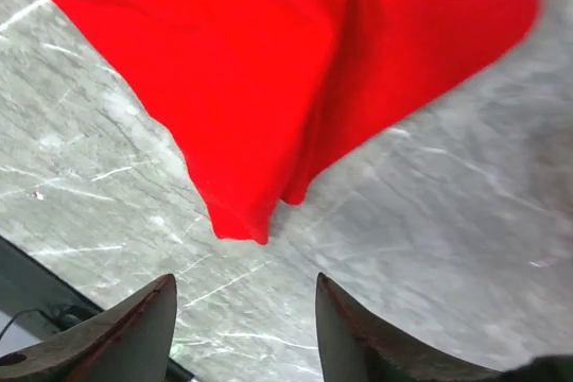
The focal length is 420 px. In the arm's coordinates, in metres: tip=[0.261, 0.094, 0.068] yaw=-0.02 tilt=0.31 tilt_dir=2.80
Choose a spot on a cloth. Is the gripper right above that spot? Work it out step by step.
Cloth: pixel (200, 44)
Where the gripper would land: (275, 209)
Gap right in the picture ≈ -0.031 m
Gap up in the picture ≈ 0.061 m
Picture right, in the arm's axes = (cos(yaw), sin(yaw)) = (cos(-0.02), sin(-0.02)) = (1.000, -0.020)
Picture up, in the arm's axes = (-sin(yaw), cos(yaw)) = (0.020, 1.000)
Move = gap right * picture right + gap up * picture up = -0.031 * (1.000, -0.020) + 0.061 * (0.020, 1.000) = (-0.030, 0.062) m
Target = tip + move = (0.261, 0.094) + (-0.030, 0.062) = (0.231, 0.156) m
Distance to move = sqrt((-0.030)^2 + 0.062^2) = 0.069 m
Lined up (within 0.02 m)? 0.069 >= 0.02, so no
